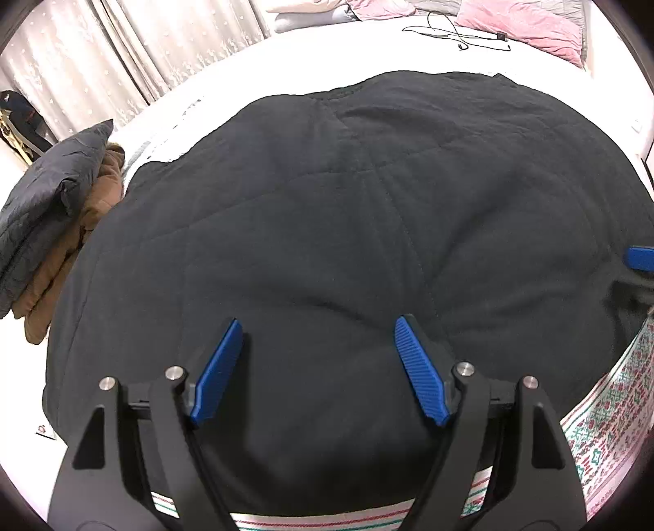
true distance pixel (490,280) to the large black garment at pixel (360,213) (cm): 8.9
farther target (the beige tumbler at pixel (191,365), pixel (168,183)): Not found.
